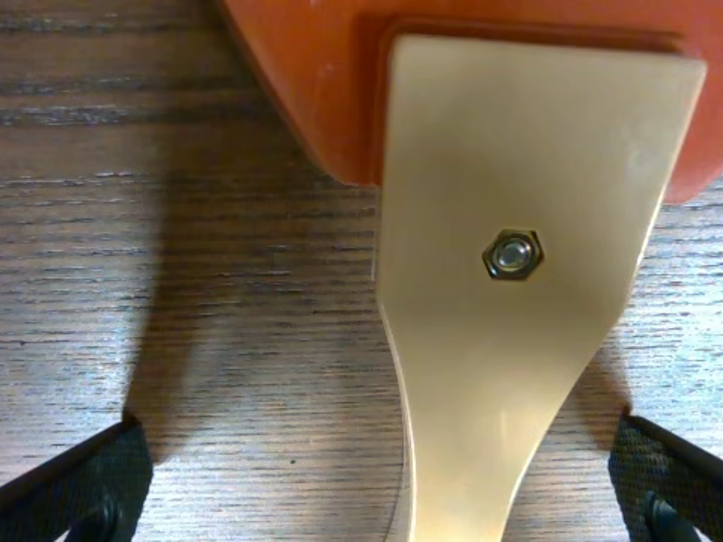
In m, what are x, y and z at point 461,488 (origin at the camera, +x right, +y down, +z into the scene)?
(0.016, 0.035, 0.079)

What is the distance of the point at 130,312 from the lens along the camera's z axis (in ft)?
0.28

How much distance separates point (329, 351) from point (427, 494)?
0.095ft

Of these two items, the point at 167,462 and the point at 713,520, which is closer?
the point at 713,520

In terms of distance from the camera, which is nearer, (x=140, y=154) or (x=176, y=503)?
(x=140, y=154)

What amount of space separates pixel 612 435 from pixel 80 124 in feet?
0.36

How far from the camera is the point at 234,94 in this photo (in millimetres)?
69

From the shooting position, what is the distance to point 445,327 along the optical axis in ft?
0.21

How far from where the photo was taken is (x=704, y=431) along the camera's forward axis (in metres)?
0.09

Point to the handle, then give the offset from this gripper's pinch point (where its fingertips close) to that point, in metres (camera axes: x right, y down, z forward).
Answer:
[518, 301], offset (0.017, -0.030, -0.033)

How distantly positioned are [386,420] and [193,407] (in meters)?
0.04

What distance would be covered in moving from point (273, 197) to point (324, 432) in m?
0.05

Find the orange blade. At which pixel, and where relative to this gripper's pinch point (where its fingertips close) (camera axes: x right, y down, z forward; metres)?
(323, 76), offset (-0.008, -0.056, -0.040)

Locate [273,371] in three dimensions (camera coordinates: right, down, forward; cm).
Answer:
(-1.6, 1.8, 9.1)

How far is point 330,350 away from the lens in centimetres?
8.8

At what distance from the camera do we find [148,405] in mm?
95

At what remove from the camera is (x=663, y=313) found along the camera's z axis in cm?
8.3

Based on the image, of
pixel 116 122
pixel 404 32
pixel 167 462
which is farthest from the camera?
pixel 167 462

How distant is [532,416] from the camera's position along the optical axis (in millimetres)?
71
